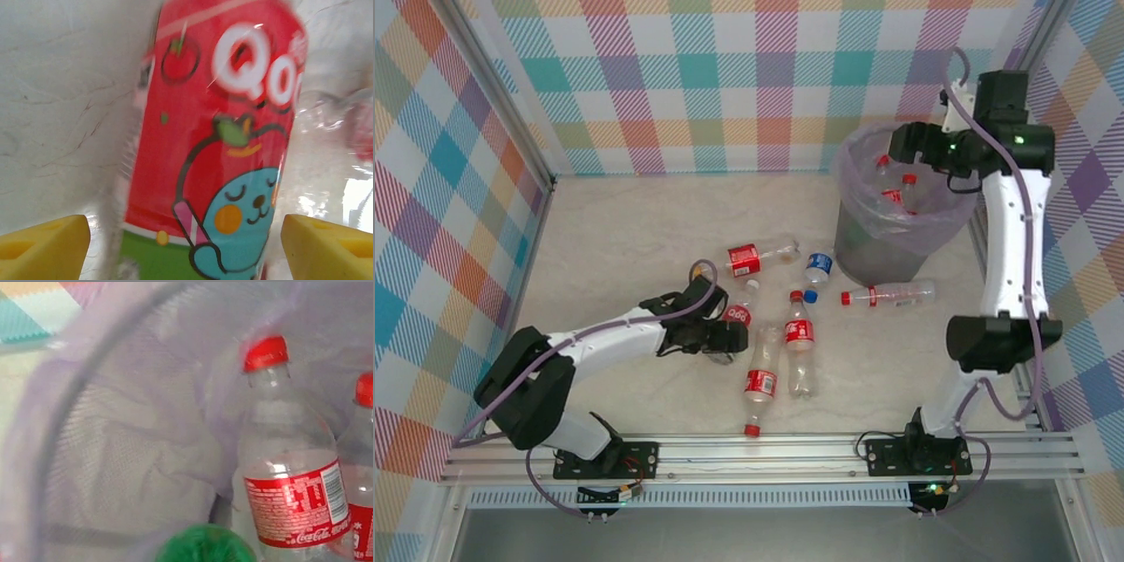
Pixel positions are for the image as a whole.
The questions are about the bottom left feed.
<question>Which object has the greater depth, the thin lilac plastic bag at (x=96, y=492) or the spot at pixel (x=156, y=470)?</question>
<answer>the spot at pixel (x=156, y=470)</answer>
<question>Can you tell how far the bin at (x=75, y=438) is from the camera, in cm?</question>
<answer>approximately 22.0 cm</answer>
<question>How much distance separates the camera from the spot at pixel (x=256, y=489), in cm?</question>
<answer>approximately 27.1 cm</answer>
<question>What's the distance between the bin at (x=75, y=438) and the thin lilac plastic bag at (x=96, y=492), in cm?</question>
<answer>approximately 4.1 cm</answer>
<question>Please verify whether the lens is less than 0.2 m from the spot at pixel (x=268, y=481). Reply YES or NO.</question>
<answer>NO</answer>
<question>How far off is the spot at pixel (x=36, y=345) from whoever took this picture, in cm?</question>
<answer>approximately 64.0 cm</answer>
